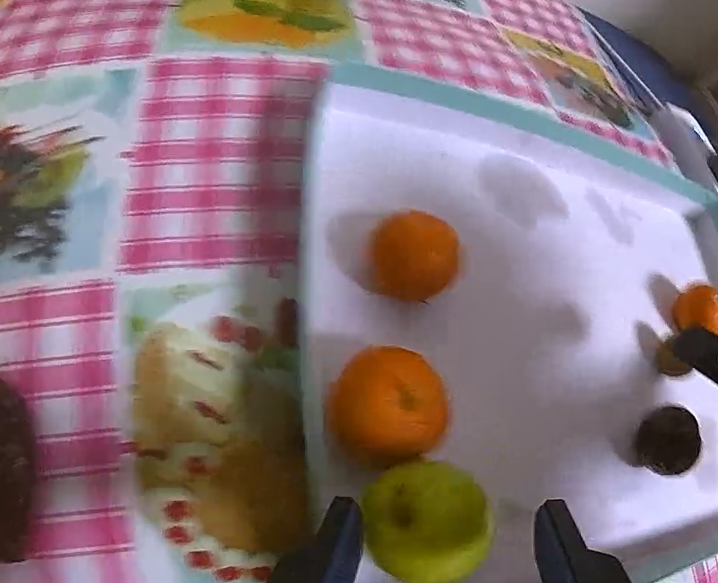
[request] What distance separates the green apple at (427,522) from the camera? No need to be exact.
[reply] The green apple at (427,522) sits about 121 millimeters away.
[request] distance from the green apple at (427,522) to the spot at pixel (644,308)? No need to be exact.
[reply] It's about 192 millimeters.
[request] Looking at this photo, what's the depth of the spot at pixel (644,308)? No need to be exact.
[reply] Looks like 238 millimeters.
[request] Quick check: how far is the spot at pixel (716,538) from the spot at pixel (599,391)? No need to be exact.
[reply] Somewhere around 110 millimeters.
